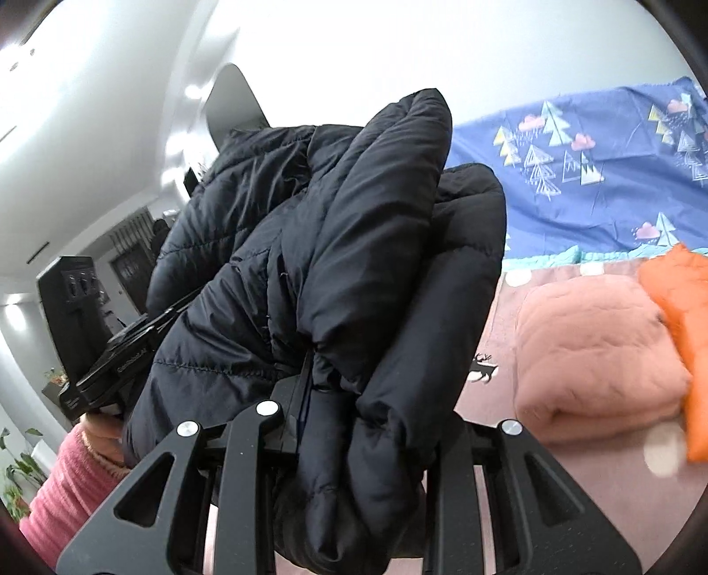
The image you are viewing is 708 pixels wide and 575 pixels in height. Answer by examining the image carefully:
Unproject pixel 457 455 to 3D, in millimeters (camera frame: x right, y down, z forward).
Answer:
(29, 46, 60)

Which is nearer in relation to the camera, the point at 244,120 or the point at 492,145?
the point at 492,145

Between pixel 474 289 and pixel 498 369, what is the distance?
0.976 feet

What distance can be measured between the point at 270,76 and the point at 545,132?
67.08 inches

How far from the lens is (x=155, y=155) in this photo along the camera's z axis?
100.55 inches

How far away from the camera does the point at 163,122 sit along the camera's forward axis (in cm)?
206.1

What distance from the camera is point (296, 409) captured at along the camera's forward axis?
0.268ft

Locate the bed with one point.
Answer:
(575, 469)

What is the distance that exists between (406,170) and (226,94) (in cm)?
319.9

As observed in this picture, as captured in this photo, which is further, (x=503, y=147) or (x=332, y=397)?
(x=503, y=147)

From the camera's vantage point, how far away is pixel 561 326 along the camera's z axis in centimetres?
21.2

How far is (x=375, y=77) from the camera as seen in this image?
991 millimetres

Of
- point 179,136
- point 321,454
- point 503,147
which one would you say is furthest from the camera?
point 179,136

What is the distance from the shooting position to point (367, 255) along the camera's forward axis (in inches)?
3.26

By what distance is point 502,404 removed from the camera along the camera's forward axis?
0.843 ft

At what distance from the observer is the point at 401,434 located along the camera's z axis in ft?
0.212

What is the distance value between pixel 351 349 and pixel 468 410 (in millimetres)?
269

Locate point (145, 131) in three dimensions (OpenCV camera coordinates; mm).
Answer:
(-2275, -1756, 2015)
